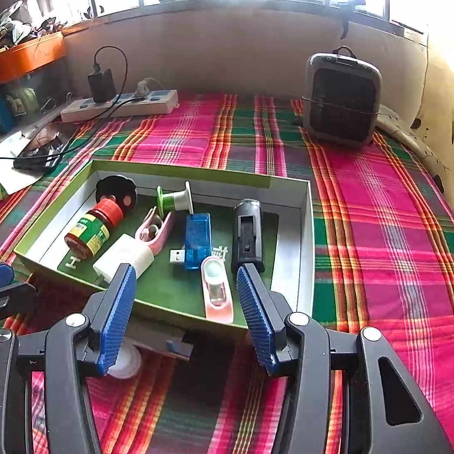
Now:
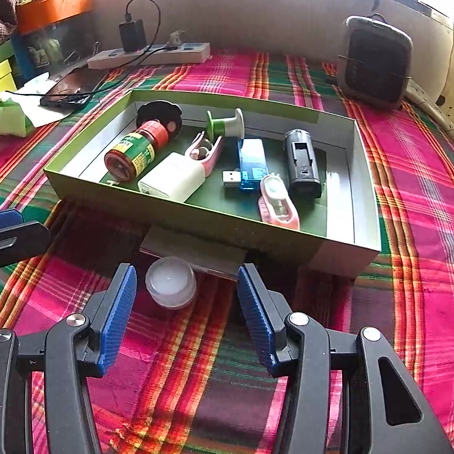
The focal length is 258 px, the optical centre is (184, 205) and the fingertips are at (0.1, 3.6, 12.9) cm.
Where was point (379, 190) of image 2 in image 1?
[333, 252]
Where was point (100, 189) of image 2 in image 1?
[58, 275]
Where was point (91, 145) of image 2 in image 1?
[54, 221]
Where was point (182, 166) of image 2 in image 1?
[131, 249]
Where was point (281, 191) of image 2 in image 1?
[219, 275]
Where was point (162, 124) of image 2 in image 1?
[117, 201]
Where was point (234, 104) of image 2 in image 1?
[185, 174]
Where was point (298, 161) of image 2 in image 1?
[242, 238]
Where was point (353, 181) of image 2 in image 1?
[302, 248]
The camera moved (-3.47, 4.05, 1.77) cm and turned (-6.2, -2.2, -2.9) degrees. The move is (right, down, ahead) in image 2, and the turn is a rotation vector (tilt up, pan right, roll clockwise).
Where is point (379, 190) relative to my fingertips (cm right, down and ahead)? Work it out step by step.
Match in image 1: (333, 252)
Lens distortion: too large to triangulate
Estimated depth ≈ 18.3 cm
Right of the camera ≈ 17.6 cm
Down from the camera ≈ -1.4 cm
From the fingertips = (right, down, depth) − fingertips = (17.6, -1.4, 18.3) − (0.1, 3.6, 12.9) = (17.5, -5.0, 5.4) cm
If I closed now, would that point be between the fingertips? no
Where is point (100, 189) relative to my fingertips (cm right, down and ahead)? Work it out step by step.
Match in image 1: (58, 275)
Lens distortion: too large to triangulate
Estimated depth ≈ 16.8 cm
Right of the camera = (x − centre x) × depth / focal length = (100 − 184) × 16.8 / 258 = -5.5 cm
Down from the camera = (y − centre y) × depth / focal length = (189 − 205) × 16.8 / 258 = -1.0 cm
From the fingertips = (right, down, depth) − fingertips = (-5.5, -1.0, 16.8) − (0.1, 3.6, 12.9) = (-5.6, -4.6, 3.9) cm
If I closed now, would that point be between the fingertips? no
